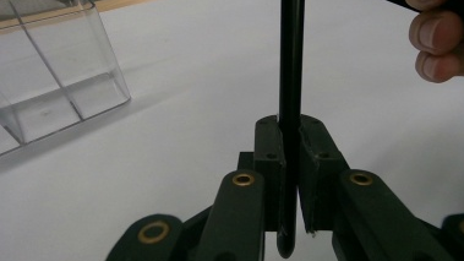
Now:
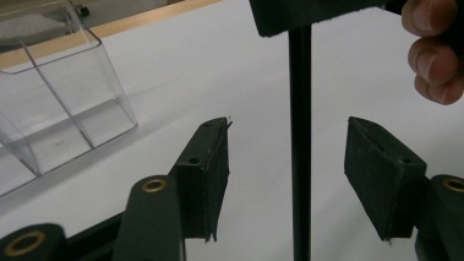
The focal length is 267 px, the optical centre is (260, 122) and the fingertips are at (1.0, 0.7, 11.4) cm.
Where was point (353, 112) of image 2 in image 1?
[353, 100]
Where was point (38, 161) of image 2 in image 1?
[23, 129]
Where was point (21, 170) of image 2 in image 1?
[4, 138]
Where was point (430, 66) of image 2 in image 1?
[433, 32]
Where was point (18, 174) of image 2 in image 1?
[1, 142]
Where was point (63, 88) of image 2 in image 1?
[55, 59]
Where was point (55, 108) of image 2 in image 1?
[46, 78]
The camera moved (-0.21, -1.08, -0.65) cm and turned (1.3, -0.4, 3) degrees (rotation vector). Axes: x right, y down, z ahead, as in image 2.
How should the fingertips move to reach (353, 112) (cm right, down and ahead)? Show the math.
In image 1: (353, 100)
Lens distortion: small
Corrected for the turn = (353, 100) rotated by (-1.3, 0.4, -3) degrees = (354, 101)
Shift in y = 101 - 112 = -11 px
Pixels from centre = 101 - 122 = -21 px
Depth = (focal length * move down - pixels from centre * move ahead) / shift = (267 * (-1.08) - (-21) * (-0.65)) / (-11) = (-288.36 - 13.65) / (-11) = -302.01 / (-11) = 27.5 cm
Right of the camera = (x - centre x) * depth / focal length = (353 - 260) * 27.5 / 267 = 9.6 cm
Down from the camera = (y - centre y) * depth / focal length = (112 - 122) * 27.5 / 267 = -1.0 cm
Offset = (right, down, depth) - fingertips = (9.6, -1.0, 27.5) - (1.0, 0.7, 11.4) = (8.6, -1.7, 16.1) cm
If I closed now, would that point be between the fingertips? no
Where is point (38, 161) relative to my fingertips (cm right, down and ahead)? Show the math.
In image 1: (23, 129)
Lens distortion: small
Corrected for the turn = (23, 129) rotated by (-1.3, 0.4, -3) degrees = (27, 147)
Shift in y = 147 - 161 = -14 px
Pixels from centre = 147 - 122 = 25 px
Depth = (focal length * move down - pixels from centre * move ahead) / shift = (267 * (-1.08) - 25 * (-0.65)) / (-14) = (-288.36 - (-16.25)) / (-14) = -272.11 / (-14) = 19.4 cm
Right of the camera ~ -16.3 cm
Down from the camera ~ 2.9 cm
Offset = (right, down, depth) - fingertips = (-16.3, 2.9, 19.4) - (1.0, 0.7, 11.4) = (-17.3, 2.2, 8.0) cm
If I closed now, would that point be between the fingertips? no
